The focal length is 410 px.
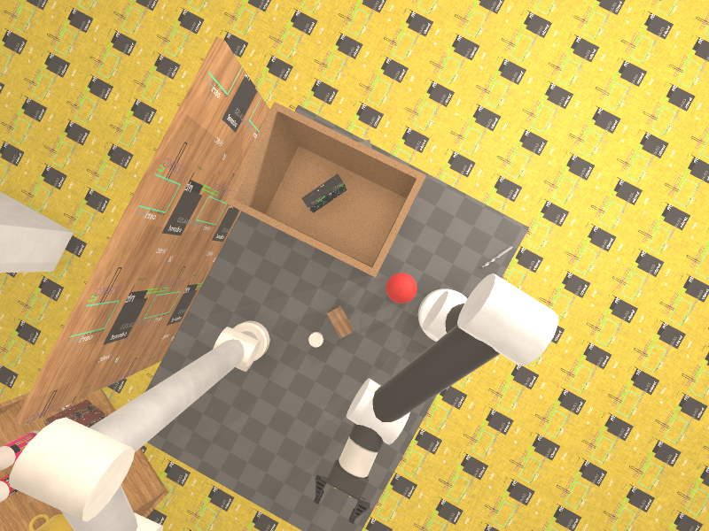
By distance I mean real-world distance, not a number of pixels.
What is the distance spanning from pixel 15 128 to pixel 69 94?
0.904 ft

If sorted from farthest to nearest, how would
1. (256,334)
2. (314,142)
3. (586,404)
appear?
(586,404)
(256,334)
(314,142)

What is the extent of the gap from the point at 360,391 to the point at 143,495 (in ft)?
4.61

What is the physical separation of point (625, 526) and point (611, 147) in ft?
4.98

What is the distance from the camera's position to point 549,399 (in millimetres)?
1645

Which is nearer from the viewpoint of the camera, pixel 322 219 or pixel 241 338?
pixel 241 338

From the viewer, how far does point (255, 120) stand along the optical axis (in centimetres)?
113.0

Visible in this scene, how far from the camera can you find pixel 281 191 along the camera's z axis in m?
0.94

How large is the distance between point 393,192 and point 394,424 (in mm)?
497

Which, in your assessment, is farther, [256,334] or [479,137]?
[479,137]

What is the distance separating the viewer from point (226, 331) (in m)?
0.83

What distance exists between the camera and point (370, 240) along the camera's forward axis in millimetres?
936

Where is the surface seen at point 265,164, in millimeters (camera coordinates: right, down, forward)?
(-173, -197, 792)

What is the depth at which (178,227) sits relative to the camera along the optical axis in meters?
1.03

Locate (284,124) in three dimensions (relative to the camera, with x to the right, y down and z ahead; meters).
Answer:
(-0.135, -0.274, 0.791)

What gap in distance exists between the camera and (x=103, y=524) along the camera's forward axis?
0.43 m

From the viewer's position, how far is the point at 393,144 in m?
1.66
